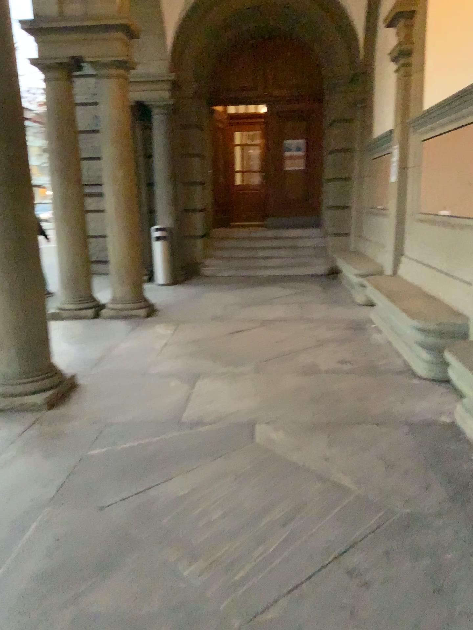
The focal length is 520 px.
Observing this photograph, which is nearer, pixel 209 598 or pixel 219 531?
pixel 209 598

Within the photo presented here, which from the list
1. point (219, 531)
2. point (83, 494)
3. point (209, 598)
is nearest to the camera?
point (209, 598)

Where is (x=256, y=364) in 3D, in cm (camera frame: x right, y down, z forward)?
(18, 49, 457)

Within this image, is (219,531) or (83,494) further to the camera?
(83,494)

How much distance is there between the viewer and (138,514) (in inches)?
96.8

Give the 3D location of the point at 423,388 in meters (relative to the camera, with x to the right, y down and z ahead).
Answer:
(1.42, 0.61, 3.95)

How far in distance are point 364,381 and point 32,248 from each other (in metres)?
2.71

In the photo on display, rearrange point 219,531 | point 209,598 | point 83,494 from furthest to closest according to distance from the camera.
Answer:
1. point 83,494
2. point 219,531
3. point 209,598

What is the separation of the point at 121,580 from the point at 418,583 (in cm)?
114

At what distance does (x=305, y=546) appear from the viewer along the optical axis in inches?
87.1

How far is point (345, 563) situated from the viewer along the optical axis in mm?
2100

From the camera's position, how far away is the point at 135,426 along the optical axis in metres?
3.43

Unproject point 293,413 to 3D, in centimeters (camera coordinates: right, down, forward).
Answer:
(39, 72, 356)

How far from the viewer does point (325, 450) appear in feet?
9.96

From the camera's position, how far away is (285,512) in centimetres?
246

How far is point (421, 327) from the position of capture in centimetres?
418

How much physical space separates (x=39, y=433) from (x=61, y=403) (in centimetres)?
46

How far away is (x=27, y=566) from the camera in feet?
6.97

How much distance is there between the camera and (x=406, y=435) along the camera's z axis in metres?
3.19

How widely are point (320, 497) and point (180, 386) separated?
5.83 feet

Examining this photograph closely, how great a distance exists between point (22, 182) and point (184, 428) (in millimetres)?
2055

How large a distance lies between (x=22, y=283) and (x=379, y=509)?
2806mm

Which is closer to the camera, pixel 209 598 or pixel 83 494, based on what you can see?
pixel 209 598
